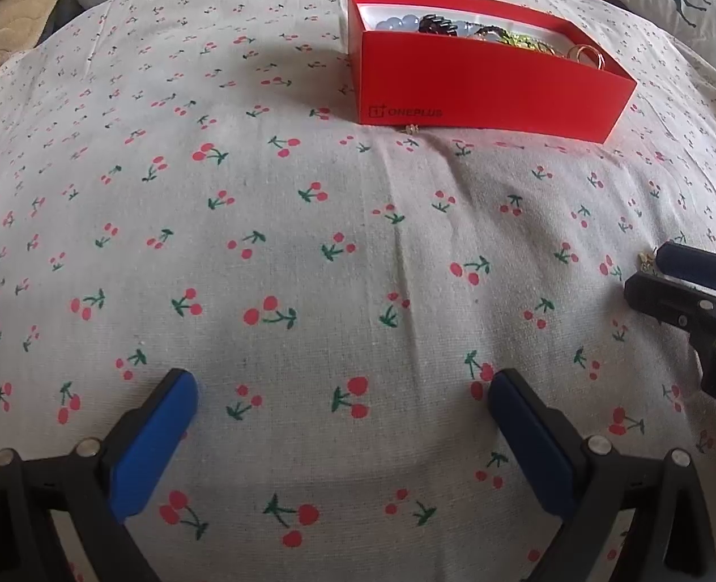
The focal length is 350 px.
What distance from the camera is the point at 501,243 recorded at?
0.137m

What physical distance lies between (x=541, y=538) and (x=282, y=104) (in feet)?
0.747

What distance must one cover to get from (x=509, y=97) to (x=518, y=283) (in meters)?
0.110

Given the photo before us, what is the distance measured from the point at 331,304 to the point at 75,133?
23.4 centimetres

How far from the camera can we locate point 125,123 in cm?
16.8

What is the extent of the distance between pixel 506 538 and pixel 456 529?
0.017 metres

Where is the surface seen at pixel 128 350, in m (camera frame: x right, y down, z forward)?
(-0.083, 0.023, 0.106)

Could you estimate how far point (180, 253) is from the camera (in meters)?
0.125

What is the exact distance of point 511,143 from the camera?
0.560 ft

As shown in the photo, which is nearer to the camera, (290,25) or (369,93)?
(369,93)

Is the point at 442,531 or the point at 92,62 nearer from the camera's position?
the point at 442,531

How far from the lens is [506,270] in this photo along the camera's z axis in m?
0.130

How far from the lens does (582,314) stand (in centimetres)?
12.1

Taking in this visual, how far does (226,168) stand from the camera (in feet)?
0.476

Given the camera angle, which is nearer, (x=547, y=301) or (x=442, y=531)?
(x=442, y=531)

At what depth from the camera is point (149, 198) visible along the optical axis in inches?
5.39

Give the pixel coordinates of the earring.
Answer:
[646,258]

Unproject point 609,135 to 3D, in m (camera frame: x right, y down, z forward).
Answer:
(0.188, -0.111, 0.188)
